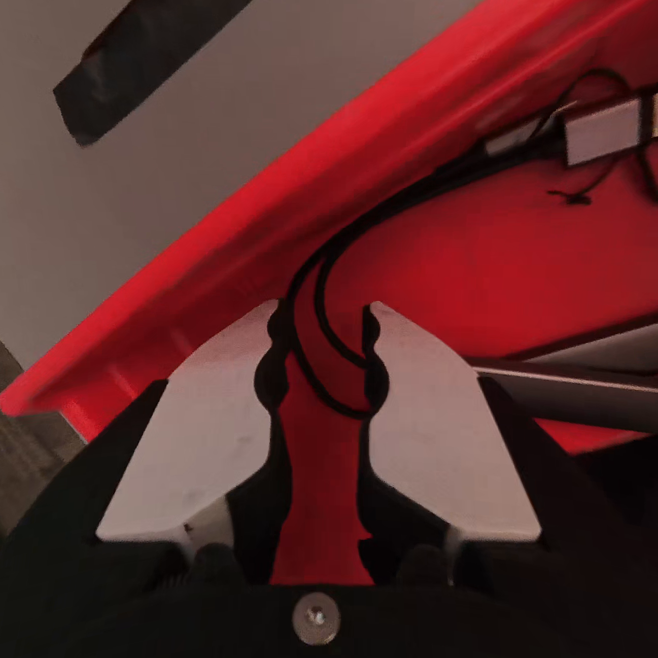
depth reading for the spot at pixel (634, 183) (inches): 5.2
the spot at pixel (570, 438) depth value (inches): 6.7
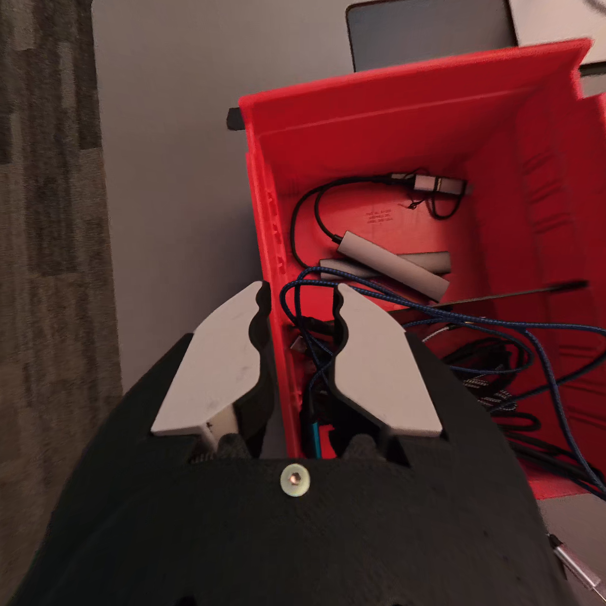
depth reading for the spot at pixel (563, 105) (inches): 6.3
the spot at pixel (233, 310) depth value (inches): 4.1
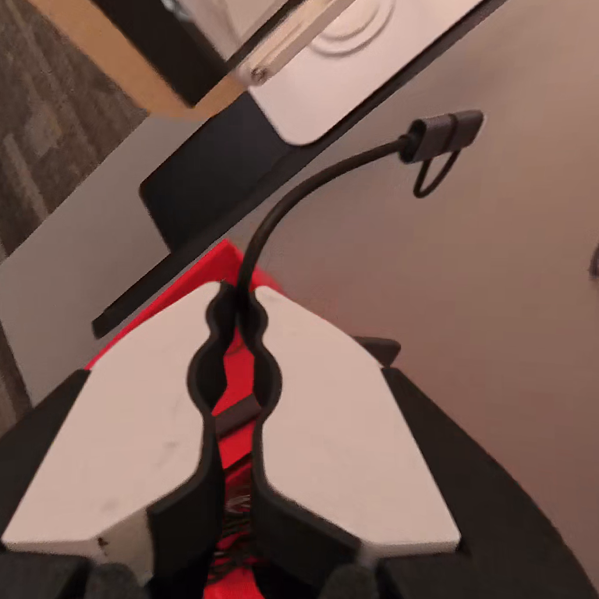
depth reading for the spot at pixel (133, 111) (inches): 58.1
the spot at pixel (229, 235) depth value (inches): 19.1
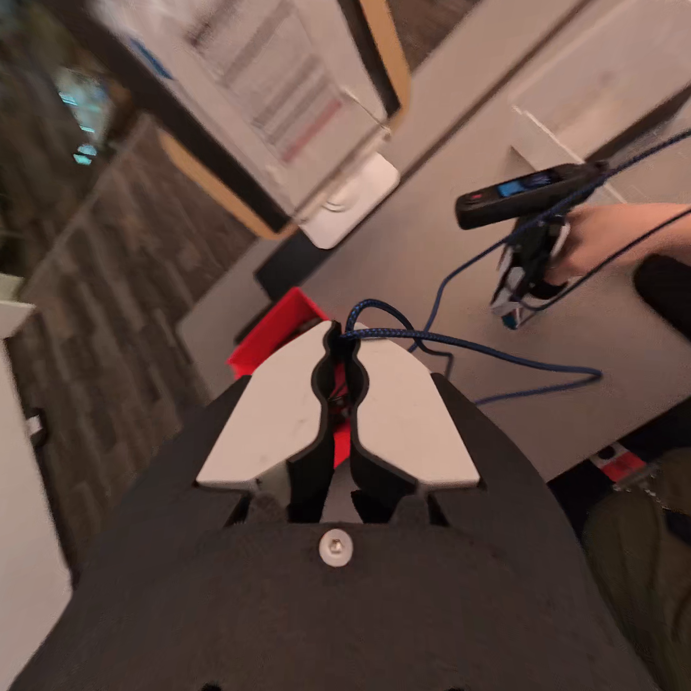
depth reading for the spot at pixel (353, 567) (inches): 1.9
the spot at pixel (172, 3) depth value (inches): 12.0
